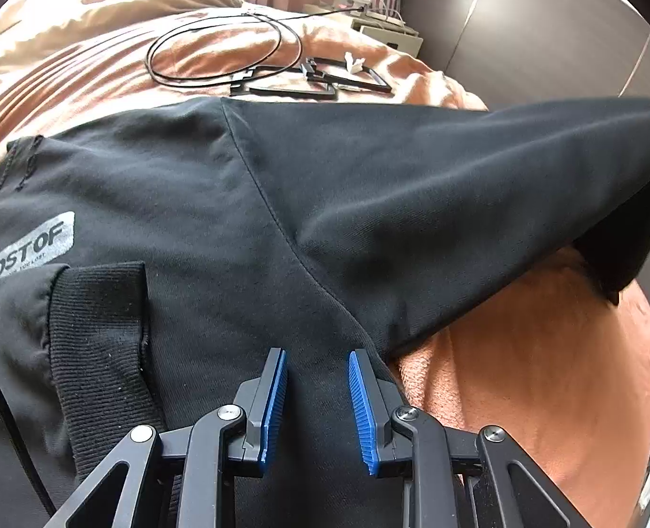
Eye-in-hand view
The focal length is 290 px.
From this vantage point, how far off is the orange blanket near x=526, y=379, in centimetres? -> ~12.8 cm
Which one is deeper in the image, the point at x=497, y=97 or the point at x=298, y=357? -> The point at x=497, y=97
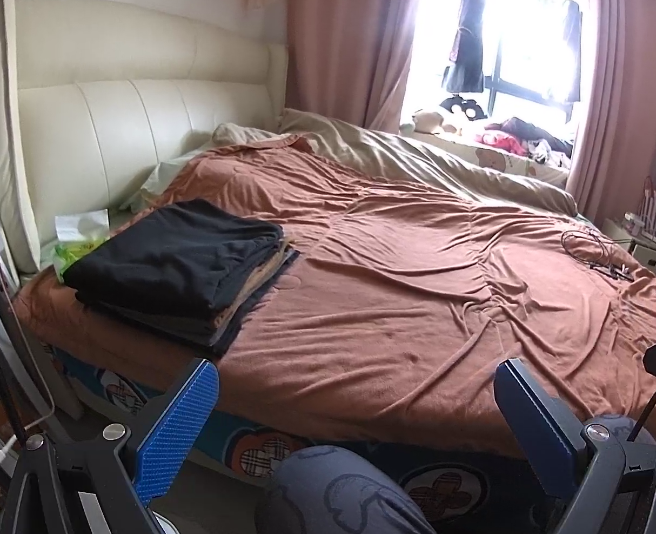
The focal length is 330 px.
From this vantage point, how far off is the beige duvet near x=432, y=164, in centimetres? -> ~136.2 cm
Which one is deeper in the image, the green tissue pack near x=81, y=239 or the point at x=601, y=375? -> The green tissue pack near x=81, y=239
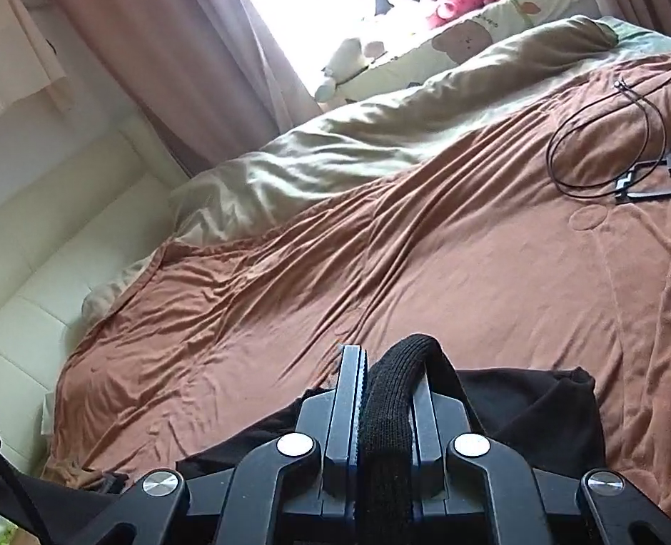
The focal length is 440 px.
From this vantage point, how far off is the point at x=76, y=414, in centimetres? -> ~94.6 cm
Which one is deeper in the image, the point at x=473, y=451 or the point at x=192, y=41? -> The point at x=192, y=41
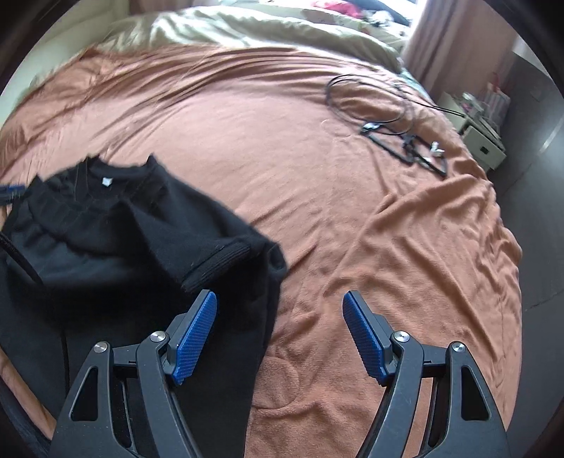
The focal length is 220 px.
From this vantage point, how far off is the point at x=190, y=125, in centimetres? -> ~30.3 cm
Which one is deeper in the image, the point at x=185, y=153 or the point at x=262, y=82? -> The point at x=262, y=82
